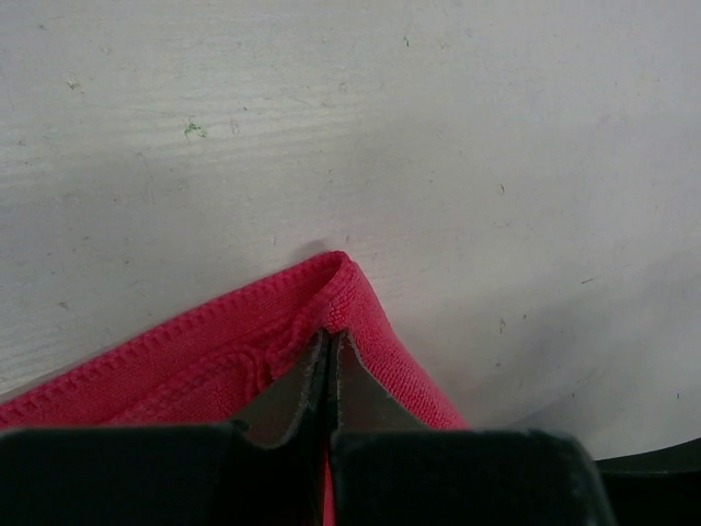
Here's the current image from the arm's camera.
[request] At what distance from the camera does pixel (352, 139) appear? Give it in cm. Just the number.
[reply] 15.7
[request] From where this photo was taken, how far away is pixel (302, 229)? Give it in cm. Just the number.
[reply] 15.4
[request] Farther one, pixel (533, 369) or pixel (38, 340)?
[reply] pixel (533, 369)
